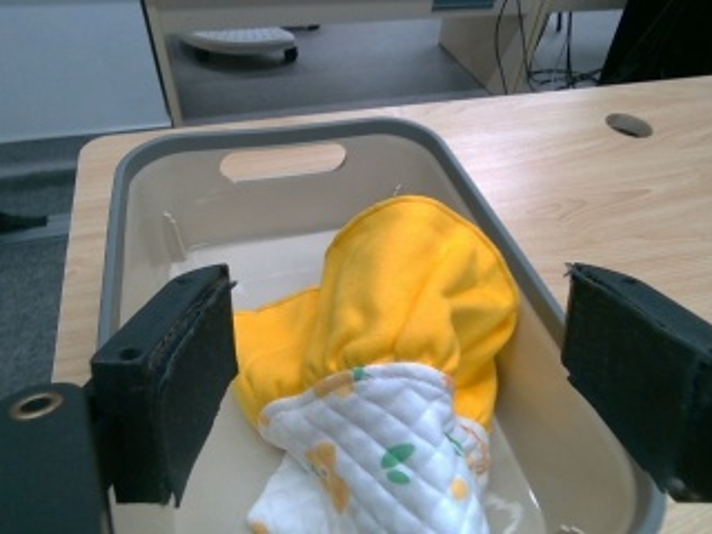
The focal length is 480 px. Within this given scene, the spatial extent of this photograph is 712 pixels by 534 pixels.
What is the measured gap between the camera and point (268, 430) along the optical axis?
22.4cm

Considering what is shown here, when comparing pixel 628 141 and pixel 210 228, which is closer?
pixel 210 228

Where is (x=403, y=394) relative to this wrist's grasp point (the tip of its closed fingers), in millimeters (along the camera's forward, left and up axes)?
(62, -9, -39)

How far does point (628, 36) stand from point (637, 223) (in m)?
1.211

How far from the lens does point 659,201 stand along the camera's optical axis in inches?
16.99

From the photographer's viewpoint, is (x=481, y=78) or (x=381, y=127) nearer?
(x=381, y=127)

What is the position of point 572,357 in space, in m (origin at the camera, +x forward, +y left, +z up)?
(0.099, -0.044, -0.018)

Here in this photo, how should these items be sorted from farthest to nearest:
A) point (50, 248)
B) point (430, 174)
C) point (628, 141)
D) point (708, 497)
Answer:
point (50, 248)
point (628, 141)
point (430, 174)
point (708, 497)

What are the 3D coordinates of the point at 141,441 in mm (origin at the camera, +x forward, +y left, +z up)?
(66, 30, -24)

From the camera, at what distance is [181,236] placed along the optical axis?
1.081 ft

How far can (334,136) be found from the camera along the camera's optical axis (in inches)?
12.49

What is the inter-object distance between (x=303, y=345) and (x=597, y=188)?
0.336 meters

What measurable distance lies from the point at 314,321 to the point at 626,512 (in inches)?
5.94

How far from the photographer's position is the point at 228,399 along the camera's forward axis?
0.882 ft

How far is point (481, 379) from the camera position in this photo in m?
0.243

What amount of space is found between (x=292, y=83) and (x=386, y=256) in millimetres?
1703

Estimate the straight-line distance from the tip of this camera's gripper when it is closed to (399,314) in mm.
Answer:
72

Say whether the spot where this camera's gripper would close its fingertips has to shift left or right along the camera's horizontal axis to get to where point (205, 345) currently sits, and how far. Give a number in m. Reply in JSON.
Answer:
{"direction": "left", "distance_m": 0.034}

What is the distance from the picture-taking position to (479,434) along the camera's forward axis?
219 mm

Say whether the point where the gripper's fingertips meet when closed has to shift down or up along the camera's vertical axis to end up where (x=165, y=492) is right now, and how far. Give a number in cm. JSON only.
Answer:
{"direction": "down", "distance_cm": 2.5}

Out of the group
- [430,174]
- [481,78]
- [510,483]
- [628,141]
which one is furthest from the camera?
[481,78]

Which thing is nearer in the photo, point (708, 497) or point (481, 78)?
point (708, 497)

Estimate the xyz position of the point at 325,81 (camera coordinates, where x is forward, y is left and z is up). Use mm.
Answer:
(1783, 112, 687)

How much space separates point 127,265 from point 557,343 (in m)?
0.206

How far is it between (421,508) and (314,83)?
5.813 feet

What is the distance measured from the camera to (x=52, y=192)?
129.9cm

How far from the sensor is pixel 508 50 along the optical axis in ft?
5.527
